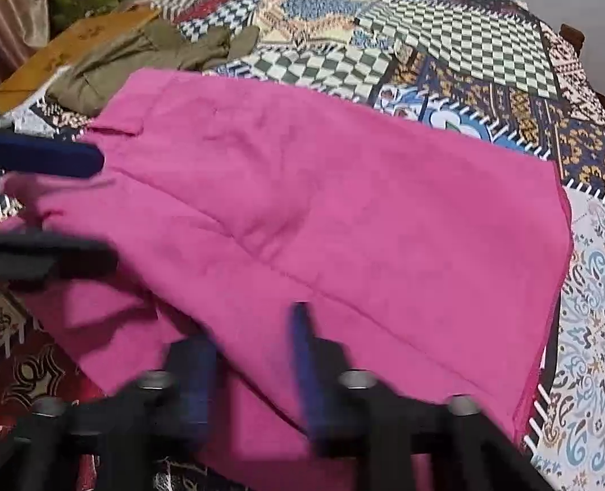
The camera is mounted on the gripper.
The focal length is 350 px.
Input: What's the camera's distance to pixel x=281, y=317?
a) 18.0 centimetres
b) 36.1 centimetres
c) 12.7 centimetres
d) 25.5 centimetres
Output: c)
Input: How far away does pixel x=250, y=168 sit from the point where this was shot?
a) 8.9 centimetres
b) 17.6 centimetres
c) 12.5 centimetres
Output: b)
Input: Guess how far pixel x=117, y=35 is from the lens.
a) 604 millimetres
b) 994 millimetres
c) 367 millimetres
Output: a)
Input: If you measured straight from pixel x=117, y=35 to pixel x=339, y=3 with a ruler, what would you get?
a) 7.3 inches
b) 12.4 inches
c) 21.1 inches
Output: c)
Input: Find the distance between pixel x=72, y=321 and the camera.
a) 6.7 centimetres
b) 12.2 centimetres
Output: b)
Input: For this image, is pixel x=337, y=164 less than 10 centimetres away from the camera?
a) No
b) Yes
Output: a)
